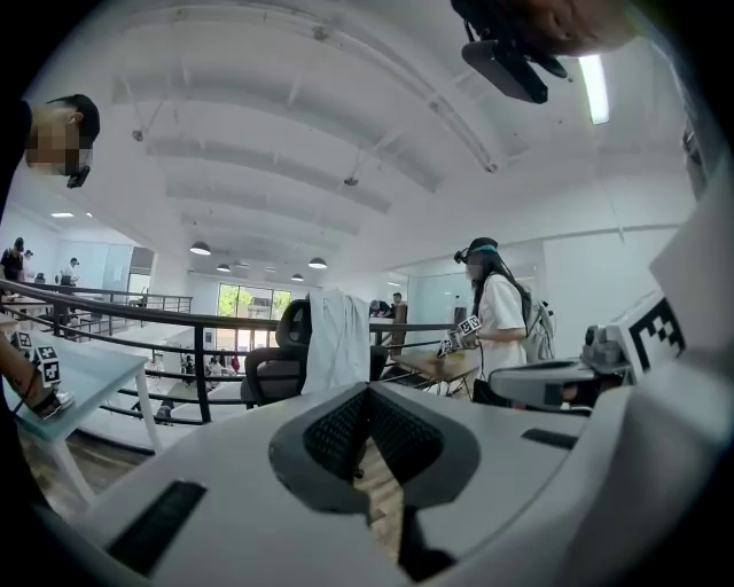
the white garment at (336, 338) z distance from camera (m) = 0.41
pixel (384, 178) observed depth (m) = 2.85
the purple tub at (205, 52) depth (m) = Not found.
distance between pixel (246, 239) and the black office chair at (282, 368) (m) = 5.87
